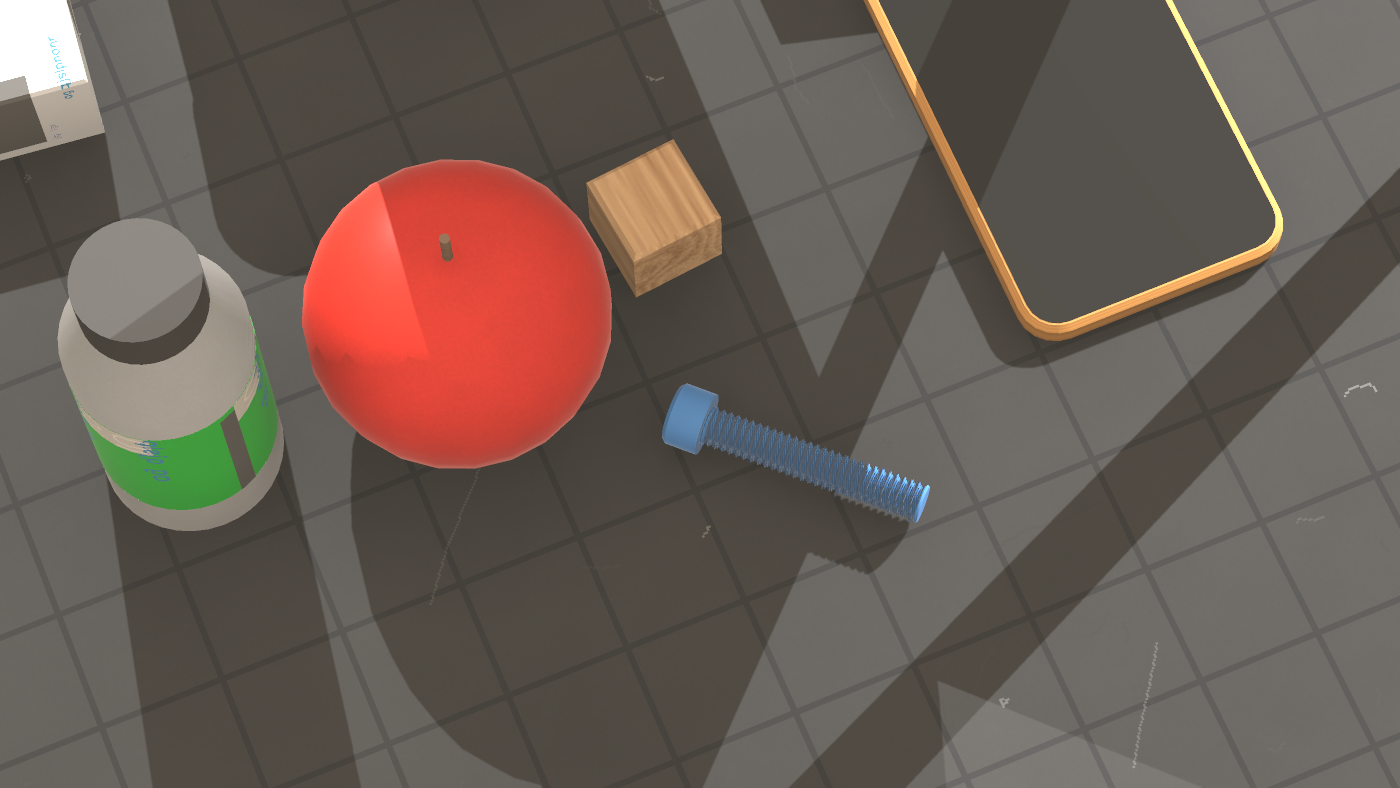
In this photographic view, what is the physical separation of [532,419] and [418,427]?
2.7cm

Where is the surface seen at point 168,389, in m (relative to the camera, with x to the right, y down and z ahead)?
(-0.119, -0.001, 0.930)

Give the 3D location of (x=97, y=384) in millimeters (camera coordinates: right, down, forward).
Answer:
(-136, -2, 933)

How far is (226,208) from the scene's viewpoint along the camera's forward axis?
1.034m

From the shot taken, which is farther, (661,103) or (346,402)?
(661,103)

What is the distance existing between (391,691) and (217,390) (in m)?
0.094

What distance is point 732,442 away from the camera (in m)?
0.999

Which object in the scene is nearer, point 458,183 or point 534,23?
point 458,183

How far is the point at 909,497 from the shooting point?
991mm

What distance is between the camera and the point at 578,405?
97.9 centimetres

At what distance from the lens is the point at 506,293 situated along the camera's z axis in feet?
3.127

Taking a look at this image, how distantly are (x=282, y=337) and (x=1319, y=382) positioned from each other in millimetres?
255

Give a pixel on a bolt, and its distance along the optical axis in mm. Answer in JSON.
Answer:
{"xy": [785, 453], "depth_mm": 997}

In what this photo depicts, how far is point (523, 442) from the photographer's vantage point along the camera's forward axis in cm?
97.4

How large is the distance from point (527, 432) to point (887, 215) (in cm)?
11.9

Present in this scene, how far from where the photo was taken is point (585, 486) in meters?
1.005

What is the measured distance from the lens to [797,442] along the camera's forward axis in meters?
0.997
